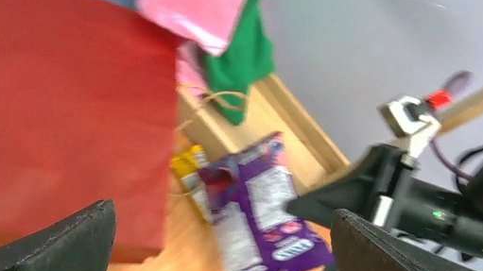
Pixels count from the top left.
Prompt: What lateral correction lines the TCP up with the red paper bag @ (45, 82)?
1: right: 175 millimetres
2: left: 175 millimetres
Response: 2

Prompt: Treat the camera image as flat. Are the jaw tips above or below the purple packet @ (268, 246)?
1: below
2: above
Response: 2

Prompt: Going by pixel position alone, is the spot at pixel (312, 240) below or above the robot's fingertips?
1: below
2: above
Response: 1

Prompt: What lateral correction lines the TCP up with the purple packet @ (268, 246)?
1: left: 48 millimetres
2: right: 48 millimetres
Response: 2

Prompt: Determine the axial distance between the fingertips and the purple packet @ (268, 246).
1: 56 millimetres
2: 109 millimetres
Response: 2

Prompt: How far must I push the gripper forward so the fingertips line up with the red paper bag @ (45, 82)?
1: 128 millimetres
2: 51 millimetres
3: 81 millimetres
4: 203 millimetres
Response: 4

